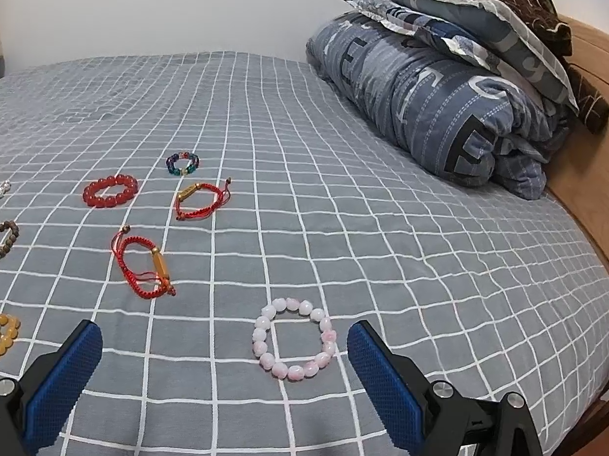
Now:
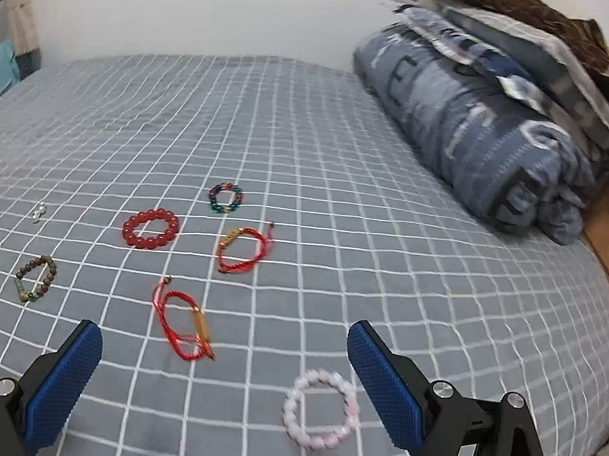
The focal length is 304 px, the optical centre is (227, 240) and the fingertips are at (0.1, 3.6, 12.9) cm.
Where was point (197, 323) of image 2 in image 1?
[156, 263]
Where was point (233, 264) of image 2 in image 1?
[191, 212]
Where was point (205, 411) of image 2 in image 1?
[168, 347]
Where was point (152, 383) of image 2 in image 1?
[111, 321]
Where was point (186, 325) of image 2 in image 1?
[145, 266]
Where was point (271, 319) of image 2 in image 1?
[232, 256]
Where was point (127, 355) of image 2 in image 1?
[86, 299]
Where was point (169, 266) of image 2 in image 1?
[128, 218]
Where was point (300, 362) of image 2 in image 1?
[265, 293]
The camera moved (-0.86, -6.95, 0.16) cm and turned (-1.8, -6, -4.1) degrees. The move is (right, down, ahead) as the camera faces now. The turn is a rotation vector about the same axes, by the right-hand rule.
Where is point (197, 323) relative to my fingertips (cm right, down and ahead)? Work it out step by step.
Match in image 1: (156, 263)
Lens distortion: small
With the camera's turn undone = (156, 263) rotated by (1.8, 6, 4.1) degrees = (188, 249)
Disparity in y = 249 - 323 = -74 px
Pixels from centre = 249 - 240 = 9 px
Depth = (focal length * move down - pixels from centre * move ahead) / disparity = (304 * (-6.95) - 9 * 0.16) / (-74) = (-2112.8 - 1.44) / (-74) = -2114.24 / (-74) = 28.6 cm
Right of the camera ~ -2.9 cm
Down from the camera ~ 8.0 cm
From the fingertips = (right, down, depth) - fingertips = (-2.9, 8.0, 28.6) - (0.1, 3.6, 12.9) = (-3.0, 4.4, 15.7) cm
Is that point where the fingertips would close? no
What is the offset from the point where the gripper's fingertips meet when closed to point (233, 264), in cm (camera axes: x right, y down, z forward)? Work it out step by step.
Match in image 1: (191, 212)
Lens distortion: small
With the camera's turn undone = (191, 212) rotated by (1.8, 6, 4.1) degrees = (225, 201)
Disparity in y = 201 - 264 = -63 px
Pixels from centre = 201 - 240 = -39 px
Depth = (focal length * move down - pixels from centre * move ahead) / disparity = (304 * (-6.95) - (-39) * 0.16) / (-63) = (-2112.8 - (-6.24)) / (-63) = -2106.56 / (-63) = 33.4 cm
Right of the camera = (x - centre x) * depth / focal length = (233 - 227) * 33.4 / 304 = 0.7 cm
Down from the camera = (y - centre y) * depth / focal length = (264 - 240) * 33.4 / 304 = 2.6 cm
From the fingertips = (right, down, depth) - fingertips = (0.7, 2.6, 33.4) - (0.1, 3.6, 12.9) = (0.6, -1.0, 20.5) cm
Is that point where the fingertips would close? no
